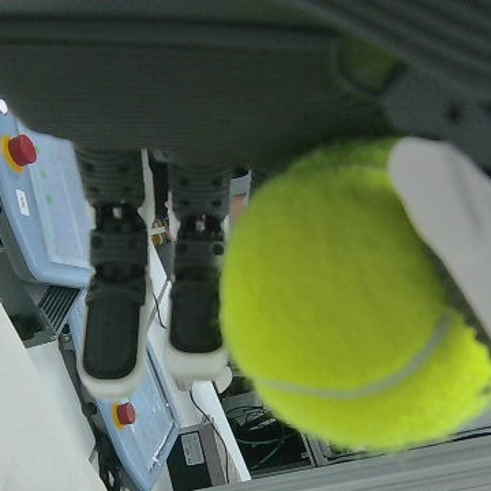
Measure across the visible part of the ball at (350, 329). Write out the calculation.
True size: about 5.3 cm
Edge pixels: (278, 176), (406, 446)
Size in the image = sqrt((406 - 278)^2 + (446 - 176)^2) = 299 px
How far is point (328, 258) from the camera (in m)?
0.098
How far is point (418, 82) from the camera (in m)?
0.075
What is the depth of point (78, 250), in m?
0.712
